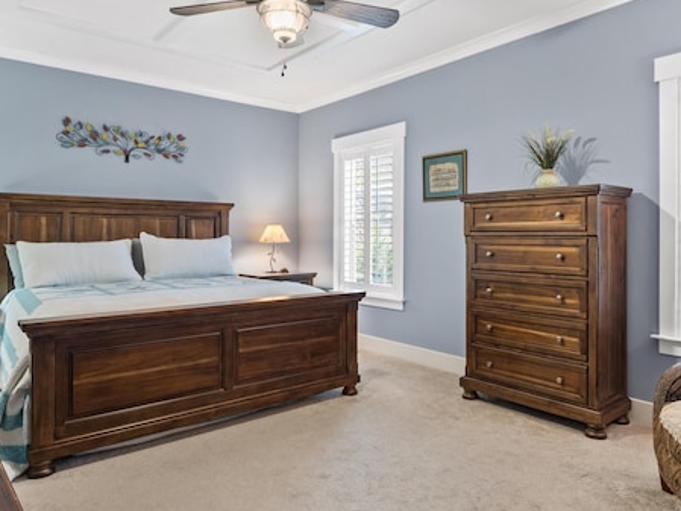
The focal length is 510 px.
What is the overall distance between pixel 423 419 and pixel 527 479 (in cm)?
88

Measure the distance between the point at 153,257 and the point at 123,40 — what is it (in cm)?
178

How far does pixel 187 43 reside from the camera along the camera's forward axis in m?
4.12

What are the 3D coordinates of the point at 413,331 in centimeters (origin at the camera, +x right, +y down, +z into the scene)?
(68, 70, 474)

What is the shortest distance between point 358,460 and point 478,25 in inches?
121

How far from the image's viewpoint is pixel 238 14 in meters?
3.57

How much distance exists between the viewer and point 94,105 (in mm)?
4726

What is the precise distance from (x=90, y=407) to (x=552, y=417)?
2.73 metres

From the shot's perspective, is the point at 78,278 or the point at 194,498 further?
the point at 78,278

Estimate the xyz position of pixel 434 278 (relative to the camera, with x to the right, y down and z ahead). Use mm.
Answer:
(837, 198, 4516)

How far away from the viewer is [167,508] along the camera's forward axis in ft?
7.41

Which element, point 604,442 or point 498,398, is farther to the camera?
point 498,398

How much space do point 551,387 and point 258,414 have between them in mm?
1867

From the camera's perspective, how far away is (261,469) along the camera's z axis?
2.61 metres

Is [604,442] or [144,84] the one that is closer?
[604,442]

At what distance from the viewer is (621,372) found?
125 inches

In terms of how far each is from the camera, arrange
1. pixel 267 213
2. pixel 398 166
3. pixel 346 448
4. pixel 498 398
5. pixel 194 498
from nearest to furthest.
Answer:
pixel 194 498
pixel 346 448
pixel 498 398
pixel 398 166
pixel 267 213

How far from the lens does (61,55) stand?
443 cm

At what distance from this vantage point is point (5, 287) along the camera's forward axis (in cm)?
427

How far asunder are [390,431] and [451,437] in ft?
1.17

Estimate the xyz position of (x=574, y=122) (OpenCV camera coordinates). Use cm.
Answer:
(163, -93, 347)

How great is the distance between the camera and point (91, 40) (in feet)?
13.4

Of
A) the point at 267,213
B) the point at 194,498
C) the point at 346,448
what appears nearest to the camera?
the point at 194,498
